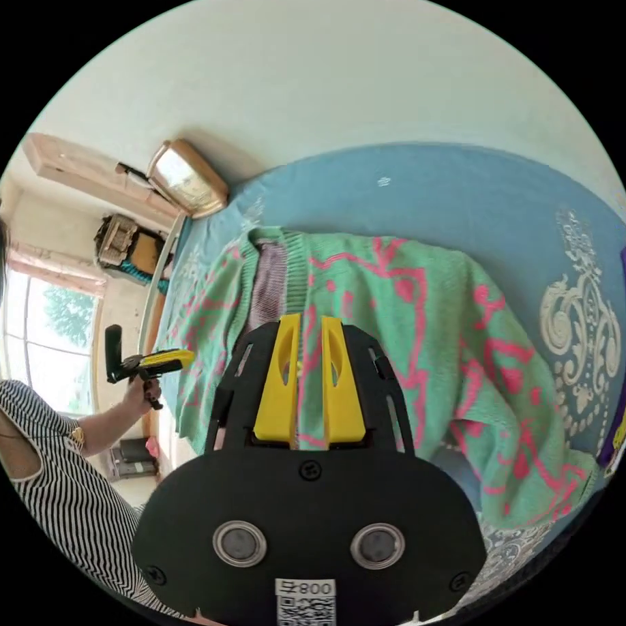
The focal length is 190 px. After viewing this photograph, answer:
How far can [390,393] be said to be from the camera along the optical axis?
0.072 meters

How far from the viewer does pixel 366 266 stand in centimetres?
23.3

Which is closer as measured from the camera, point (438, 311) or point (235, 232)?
point (438, 311)

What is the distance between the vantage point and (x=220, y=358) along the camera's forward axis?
361mm

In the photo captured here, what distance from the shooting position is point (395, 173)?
0.267m

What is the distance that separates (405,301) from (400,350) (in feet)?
0.172

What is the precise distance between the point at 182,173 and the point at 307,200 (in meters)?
0.545

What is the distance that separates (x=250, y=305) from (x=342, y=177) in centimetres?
31.2

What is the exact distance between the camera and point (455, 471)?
130 millimetres

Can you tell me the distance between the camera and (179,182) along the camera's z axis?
54.9 cm

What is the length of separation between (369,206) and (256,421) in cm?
32.9

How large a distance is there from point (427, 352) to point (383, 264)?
0.111m

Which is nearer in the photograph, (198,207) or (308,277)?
(308,277)

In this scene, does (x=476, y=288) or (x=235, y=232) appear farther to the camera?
(x=235, y=232)

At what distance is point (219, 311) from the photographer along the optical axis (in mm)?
405

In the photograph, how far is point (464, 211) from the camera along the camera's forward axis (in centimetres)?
19.9

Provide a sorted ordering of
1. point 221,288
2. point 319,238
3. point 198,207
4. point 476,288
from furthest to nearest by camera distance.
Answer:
1. point 198,207
2. point 221,288
3. point 319,238
4. point 476,288

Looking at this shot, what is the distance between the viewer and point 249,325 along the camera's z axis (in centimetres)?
34.2

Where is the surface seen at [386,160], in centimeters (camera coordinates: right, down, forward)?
(13.8, -28.7, 28.1)

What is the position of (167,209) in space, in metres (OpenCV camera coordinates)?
(-1.224, -0.897, 1.220)

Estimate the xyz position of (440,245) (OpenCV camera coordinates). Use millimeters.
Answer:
(168, -91, 214)

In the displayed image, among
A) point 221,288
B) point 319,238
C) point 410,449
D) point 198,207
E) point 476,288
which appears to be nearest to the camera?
point 410,449

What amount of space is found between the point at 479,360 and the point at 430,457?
0.116 metres
